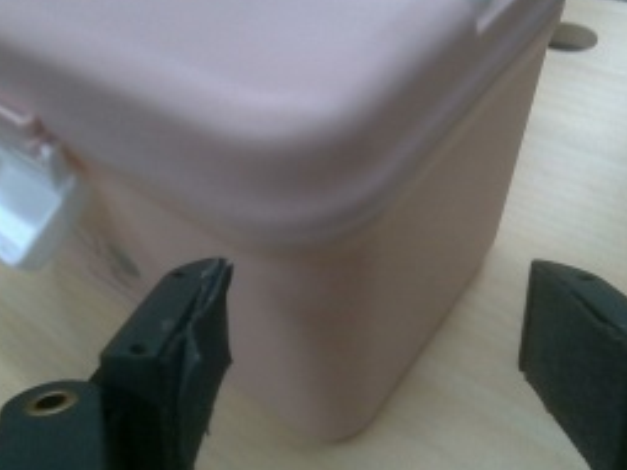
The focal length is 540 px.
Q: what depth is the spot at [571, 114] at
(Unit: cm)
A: 35.3 cm
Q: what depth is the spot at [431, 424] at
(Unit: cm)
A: 21.4 cm
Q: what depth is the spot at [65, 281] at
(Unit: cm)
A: 28.7 cm
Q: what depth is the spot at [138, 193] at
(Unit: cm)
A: 15.0 cm
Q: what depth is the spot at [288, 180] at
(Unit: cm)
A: 11.2 cm
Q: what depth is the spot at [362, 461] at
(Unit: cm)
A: 20.6 cm
